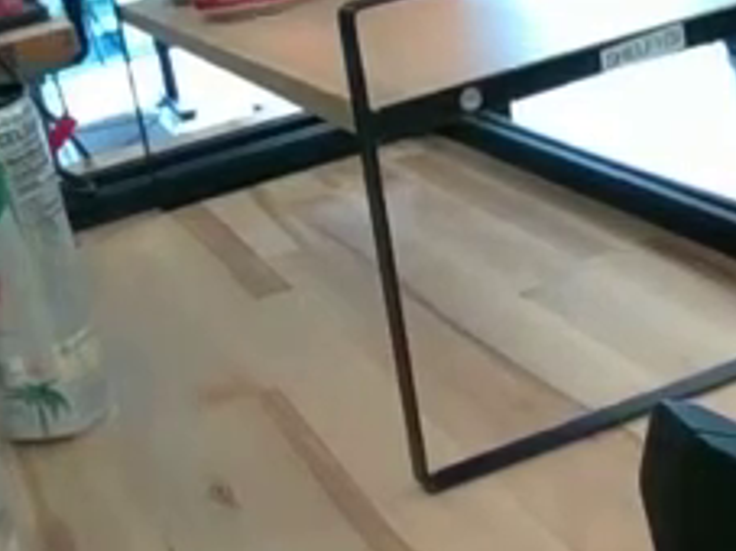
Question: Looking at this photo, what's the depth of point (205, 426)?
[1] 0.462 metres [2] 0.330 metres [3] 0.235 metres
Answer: 1

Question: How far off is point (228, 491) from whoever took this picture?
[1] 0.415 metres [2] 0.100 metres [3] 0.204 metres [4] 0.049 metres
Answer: 1

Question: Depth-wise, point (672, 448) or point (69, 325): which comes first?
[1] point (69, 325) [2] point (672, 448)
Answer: 2

